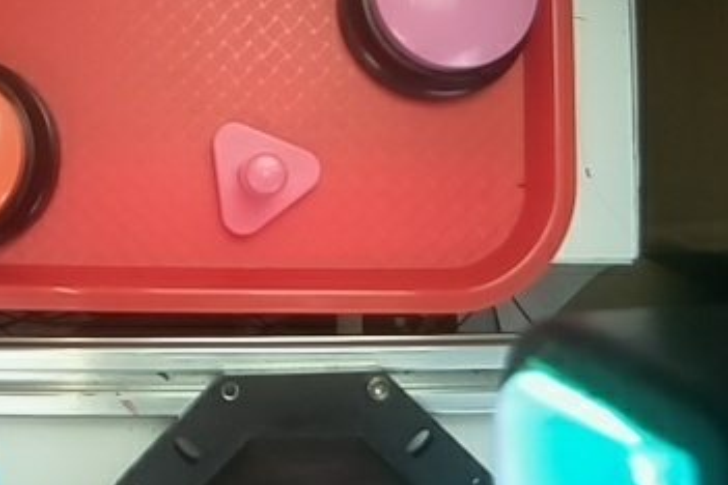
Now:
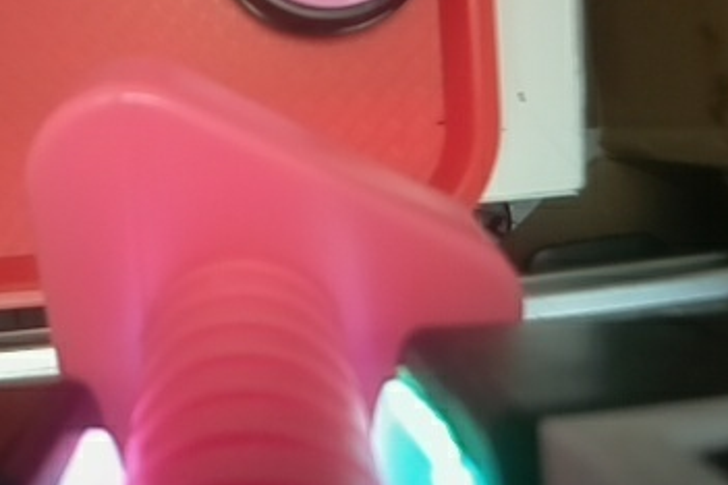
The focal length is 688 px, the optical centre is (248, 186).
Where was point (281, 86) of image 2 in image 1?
[385, 138]
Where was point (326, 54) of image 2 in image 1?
[427, 116]
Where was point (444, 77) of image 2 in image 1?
[526, 147]
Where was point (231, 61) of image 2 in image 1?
[345, 111]
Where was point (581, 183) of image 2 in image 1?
[636, 254]
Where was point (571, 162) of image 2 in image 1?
[629, 234]
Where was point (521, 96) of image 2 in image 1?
[588, 172]
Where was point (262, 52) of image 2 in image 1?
[372, 107]
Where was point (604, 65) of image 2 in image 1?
[652, 158]
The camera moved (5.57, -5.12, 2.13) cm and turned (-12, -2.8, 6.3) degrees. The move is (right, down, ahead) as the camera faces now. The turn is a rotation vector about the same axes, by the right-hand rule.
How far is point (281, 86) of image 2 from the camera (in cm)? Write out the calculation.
Match in image 1: (385, 138)
Lens distortion: small
Corrected for the turn = (385, 138) rotated by (12, 2.8, -6.3) degrees = (412, -30)
Parallax in x = 412 - 281 = 131 px
Pixels from centre = 412 - 248 = 164 px
Depth = (focal length * move right - pixels from centre * move ahead) / parallax = (688 * 5.57 - 164 * 2.13) / 131 = (3832.16 - 349.32) / 131 = 3482.84 / 131 = 26.6 cm
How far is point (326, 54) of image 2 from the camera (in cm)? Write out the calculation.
Match in image 1: (427, 116)
Lens distortion: small
Corrected for the turn = (427, 116) rotated by (12, 2.8, -6.3) degrees = (455, -60)
Parallax in x = 455 - 326 = 129 px
Pixels from centre = 455 - 248 = 207 px
Depth = (focal length * move right - pixels from centre * move ahead) / parallax = (688 * 5.57 - 207 * 2.13) / 129 = (3832.16 - 440.91) / 129 = 3391.25 / 129 = 26.3 cm
